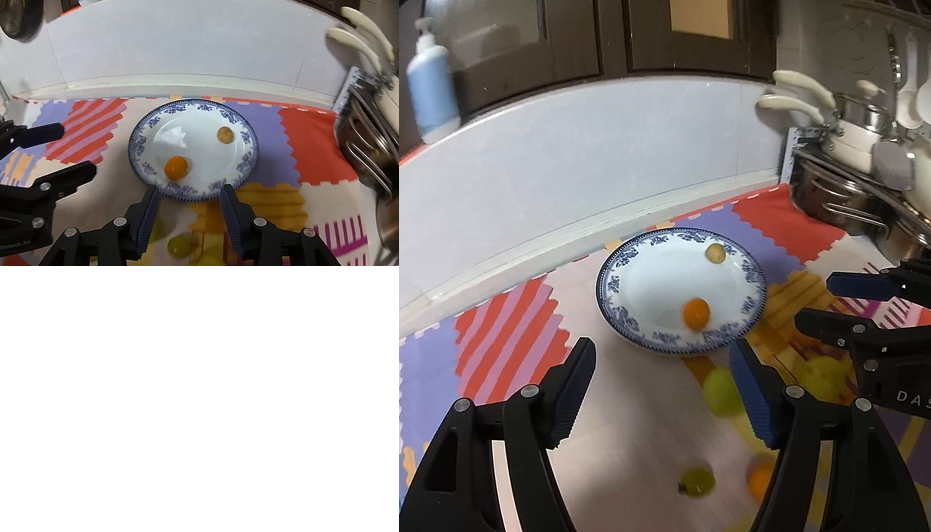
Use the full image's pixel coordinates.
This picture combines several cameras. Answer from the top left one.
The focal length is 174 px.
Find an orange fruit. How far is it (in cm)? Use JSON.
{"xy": [176, 167], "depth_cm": 24.2}
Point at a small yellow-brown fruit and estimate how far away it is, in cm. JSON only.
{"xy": [225, 134], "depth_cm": 29.1}
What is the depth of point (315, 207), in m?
0.210
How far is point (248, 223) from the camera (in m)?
0.078
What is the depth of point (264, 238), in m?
0.064
